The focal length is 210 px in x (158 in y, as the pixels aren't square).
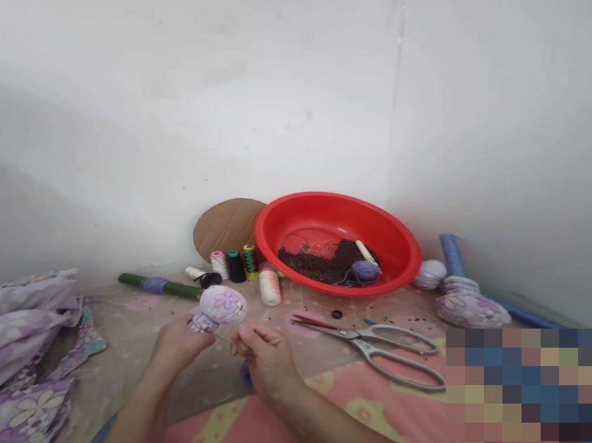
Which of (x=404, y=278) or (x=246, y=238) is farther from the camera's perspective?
(x=246, y=238)

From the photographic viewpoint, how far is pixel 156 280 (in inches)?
18.74

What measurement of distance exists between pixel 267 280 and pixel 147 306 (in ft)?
1.011

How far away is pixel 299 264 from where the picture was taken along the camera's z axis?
58.5cm

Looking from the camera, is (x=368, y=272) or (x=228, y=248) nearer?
(x=368, y=272)

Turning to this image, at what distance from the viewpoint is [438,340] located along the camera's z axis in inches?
16.11

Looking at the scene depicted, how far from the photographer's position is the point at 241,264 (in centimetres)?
56.4

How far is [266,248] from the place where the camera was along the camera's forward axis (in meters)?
0.470

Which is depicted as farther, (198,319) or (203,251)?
(203,251)

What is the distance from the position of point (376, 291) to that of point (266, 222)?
0.302 metres

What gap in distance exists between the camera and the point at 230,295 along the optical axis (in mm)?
305

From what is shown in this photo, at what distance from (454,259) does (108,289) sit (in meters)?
0.873

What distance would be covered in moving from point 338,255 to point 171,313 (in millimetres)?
487

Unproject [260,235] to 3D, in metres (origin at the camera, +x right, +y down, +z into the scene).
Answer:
(-0.087, 0.048, 0.495)

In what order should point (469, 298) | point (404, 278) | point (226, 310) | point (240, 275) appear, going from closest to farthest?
1. point (226, 310)
2. point (469, 298)
3. point (404, 278)
4. point (240, 275)

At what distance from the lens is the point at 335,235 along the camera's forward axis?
0.723m

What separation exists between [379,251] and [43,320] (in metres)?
0.785

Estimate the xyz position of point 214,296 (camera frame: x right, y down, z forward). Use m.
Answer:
(-0.124, 0.155, 0.295)

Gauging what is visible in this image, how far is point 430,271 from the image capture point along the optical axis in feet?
1.784

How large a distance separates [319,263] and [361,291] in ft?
0.557

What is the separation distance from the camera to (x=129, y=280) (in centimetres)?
49.1

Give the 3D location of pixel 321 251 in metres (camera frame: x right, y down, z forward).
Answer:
(0.069, 0.121, 0.654)

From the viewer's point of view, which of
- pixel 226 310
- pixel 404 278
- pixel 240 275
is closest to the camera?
pixel 226 310
